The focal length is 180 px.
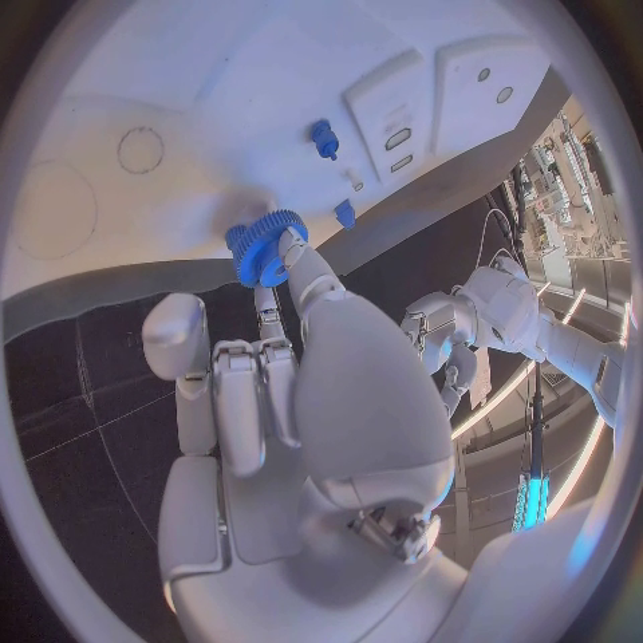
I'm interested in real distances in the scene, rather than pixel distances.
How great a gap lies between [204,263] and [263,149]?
4.87 inches

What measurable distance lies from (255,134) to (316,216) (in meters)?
0.129

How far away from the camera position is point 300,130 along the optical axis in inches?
3.52

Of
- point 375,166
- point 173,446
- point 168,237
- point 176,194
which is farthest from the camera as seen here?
point 173,446

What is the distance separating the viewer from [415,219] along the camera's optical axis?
0.376m

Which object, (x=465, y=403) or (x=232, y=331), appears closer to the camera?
(x=232, y=331)

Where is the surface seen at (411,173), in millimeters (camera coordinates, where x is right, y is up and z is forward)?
(122, 149, 180)

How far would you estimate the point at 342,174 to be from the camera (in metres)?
0.147

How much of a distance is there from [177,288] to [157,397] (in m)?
0.531

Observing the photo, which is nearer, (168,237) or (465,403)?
(168,237)

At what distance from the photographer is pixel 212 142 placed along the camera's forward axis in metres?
0.069

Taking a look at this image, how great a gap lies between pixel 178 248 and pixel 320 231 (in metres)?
0.180

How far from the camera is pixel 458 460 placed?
5.607 ft

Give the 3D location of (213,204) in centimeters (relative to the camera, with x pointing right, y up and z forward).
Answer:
(-7.5, 6.9, 11.0)

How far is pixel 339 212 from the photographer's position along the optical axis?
19.6 cm

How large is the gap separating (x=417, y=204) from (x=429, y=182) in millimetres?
73

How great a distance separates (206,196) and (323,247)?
231 millimetres

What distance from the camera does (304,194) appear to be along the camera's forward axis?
0.509 ft

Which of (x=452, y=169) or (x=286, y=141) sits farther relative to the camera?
(x=452, y=169)

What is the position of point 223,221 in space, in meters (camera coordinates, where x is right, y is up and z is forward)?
(-0.078, 0.067, 0.133)

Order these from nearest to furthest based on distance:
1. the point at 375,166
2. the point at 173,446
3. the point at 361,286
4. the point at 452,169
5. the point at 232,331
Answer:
1. the point at 375,166
2. the point at 452,169
3. the point at 173,446
4. the point at 232,331
5. the point at 361,286

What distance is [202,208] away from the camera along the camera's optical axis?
107mm

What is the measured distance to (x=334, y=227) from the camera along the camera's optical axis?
0.822ft
